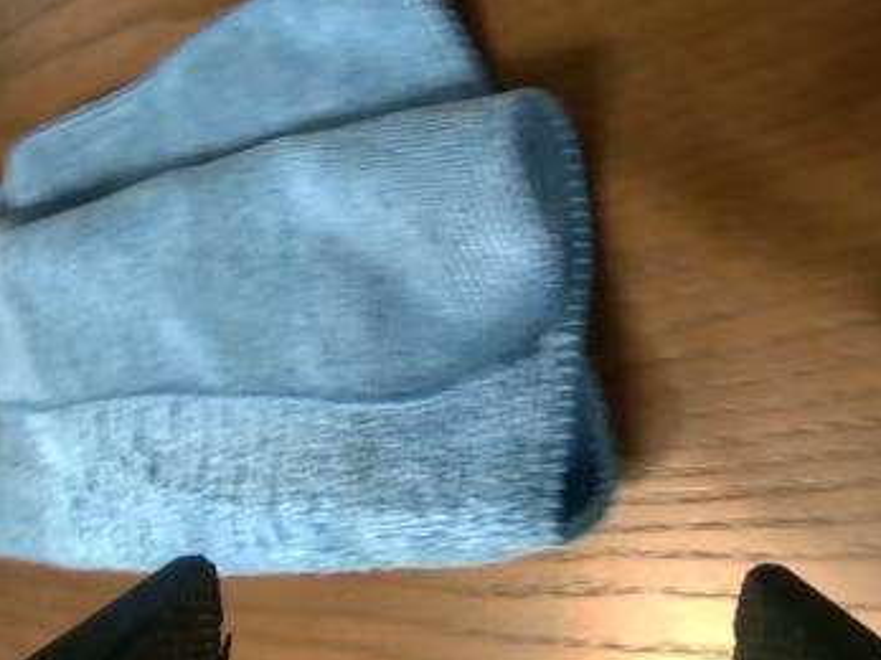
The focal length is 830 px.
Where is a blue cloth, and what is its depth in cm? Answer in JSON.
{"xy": [224, 343], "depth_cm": 19.6}
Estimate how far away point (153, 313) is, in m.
0.21
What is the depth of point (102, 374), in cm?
22.3
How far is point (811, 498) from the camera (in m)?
0.14
